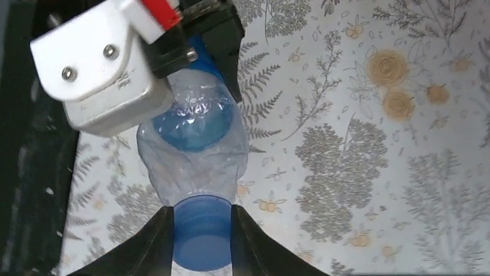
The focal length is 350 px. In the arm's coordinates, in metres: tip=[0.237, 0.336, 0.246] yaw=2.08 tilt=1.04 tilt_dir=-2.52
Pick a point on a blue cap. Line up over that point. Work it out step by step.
Blue cap: at (202, 216)
Spot straight below the gripper: (202, 214)
Gap right in the image ≈ 0.000 m
Gap up in the image ≈ -0.001 m
Image right, in the arm's axes = (cos(yaw), sin(yaw)) = (cos(2.08), sin(2.08)) = (-0.487, 0.873)
Image up, in the arm's axes = (-sin(yaw), cos(yaw)) = (-0.873, -0.487)
Move = gap right × image right + gap up × image up = 0.000 × (-0.487, 0.873) + (-0.001) × (-0.873, -0.487) = (0.001, 0.000) m
Goal = tip + move = (0.237, 0.336) + (0.001, 0.000) = (0.238, 0.336) m
Distance to move = √(0.001² + 0.000²) = 0.001 m
Lined up already (within 0.02 m)? 0.001 < 0.02, so yes
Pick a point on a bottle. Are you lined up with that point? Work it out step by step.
Bottle: at (194, 145)
Spot straight below the gripper: (202, 214)
Gap right in the image ≈ -0.009 m
Gap up in the image ≈ 0.035 m
Image right, in the arm's axes = (cos(yaw), sin(yaw)) = (cos(2.08), sin(2.08)) = (-0.487, 0.873)
Image up, in the arm's axes = (-sin(yaw), cos(yaw)) = (-0.873, -0.487)
Move = gap right × image right + gap up × image up = -0.009 × (-0.487, 0.873) + 0.035 × (-0.873, -0.487) = (-0.026, -0.025) m
Goal = tip + move = (0.237, 0.336) + (-0.026, -0.025) = (0.211, 0.311) m
Distance to move = √((-0.026)² + (-0.025)²) = 0.036 m
Lined up (within 0.02 m)? 0.036 ≥ 0.02, so no
